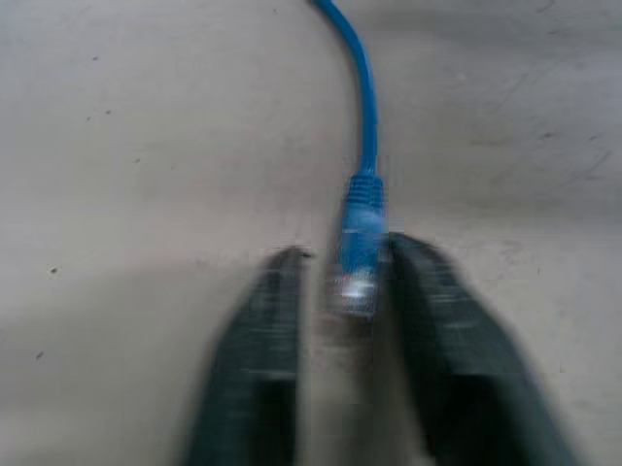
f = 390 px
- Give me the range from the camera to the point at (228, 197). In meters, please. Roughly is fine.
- roughly 0.12 meters
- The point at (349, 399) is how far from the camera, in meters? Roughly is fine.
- roughly 0.09 meters
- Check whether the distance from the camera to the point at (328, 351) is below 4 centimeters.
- no
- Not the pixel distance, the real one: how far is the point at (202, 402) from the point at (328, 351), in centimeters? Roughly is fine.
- roughly 4 centimeters
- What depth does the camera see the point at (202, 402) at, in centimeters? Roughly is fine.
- roughly 6 centimeters
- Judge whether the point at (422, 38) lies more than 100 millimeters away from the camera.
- yes
